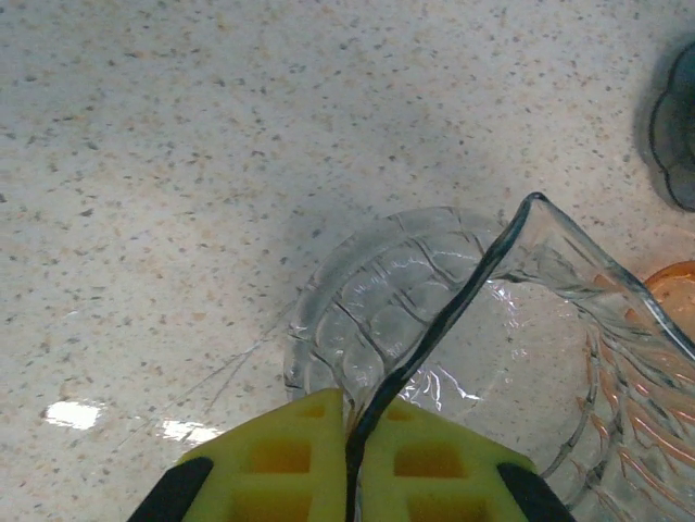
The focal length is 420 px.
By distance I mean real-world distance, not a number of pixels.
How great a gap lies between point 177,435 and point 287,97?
15.4cm

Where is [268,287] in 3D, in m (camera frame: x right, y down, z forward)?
(-0.035, 0.012, 0.187)

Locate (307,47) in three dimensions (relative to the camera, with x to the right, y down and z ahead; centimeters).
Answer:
(-1.7, -9.1, 17.9)

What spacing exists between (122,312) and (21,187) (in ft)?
0.195

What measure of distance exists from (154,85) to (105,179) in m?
0.042

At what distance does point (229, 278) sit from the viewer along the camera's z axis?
18.2 centimetres

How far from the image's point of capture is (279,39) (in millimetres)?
176

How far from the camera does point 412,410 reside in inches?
3.11

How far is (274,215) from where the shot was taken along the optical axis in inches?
7.24

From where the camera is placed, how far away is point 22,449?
168 millimetres

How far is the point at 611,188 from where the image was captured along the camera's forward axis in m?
0.231

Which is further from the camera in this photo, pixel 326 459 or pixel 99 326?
pixel 99 326

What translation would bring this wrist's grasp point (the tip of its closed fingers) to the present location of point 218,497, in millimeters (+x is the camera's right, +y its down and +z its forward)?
(-18, -4, -39)

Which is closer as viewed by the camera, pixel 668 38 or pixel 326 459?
pixel 326 459

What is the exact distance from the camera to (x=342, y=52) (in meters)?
0.184

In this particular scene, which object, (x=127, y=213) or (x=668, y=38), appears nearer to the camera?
(x=127, y=213)

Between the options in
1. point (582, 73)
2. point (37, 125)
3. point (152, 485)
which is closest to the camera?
point (37, 125)

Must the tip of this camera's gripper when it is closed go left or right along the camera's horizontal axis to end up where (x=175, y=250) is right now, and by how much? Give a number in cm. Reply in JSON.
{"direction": "left", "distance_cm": 7.3}

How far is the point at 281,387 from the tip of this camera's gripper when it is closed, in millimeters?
108

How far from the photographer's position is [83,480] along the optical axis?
175mm

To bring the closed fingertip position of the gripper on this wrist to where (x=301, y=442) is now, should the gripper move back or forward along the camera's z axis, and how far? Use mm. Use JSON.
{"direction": "back", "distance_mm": 23}

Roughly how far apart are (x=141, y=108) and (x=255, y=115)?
0.145ft

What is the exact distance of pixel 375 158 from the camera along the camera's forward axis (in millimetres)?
193

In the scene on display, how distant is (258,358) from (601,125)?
0.698 feet

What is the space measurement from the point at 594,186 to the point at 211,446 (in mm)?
234

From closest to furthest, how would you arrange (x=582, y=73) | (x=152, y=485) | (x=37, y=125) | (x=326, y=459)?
(x=326, y=459) < (x=37, y=125) < (x=152, y=485) < (x=582, y=73)

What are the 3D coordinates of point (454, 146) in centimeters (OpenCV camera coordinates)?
(5.1, -5.5, 20.3)
